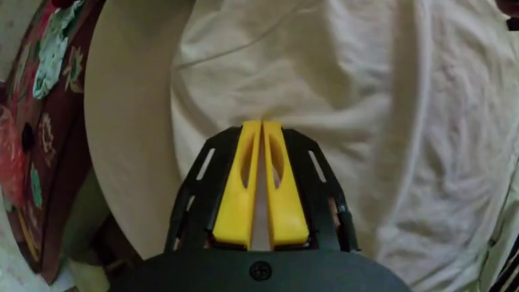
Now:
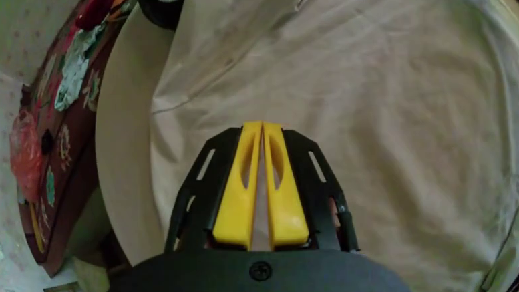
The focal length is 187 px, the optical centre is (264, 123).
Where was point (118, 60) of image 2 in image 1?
[107, 29]
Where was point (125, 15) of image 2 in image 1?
out of view
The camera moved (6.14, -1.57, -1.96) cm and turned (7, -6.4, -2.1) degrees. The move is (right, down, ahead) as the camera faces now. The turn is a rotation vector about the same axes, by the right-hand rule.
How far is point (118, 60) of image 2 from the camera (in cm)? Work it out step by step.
Same point in image 1: (107, 29)
Lens distortion: too large to triangulate
Depth ≈ 32.5 cm
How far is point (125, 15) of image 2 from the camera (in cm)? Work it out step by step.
Same point in image 1: out of view, so can't triangulate
Depth ≈ 42.7 cm
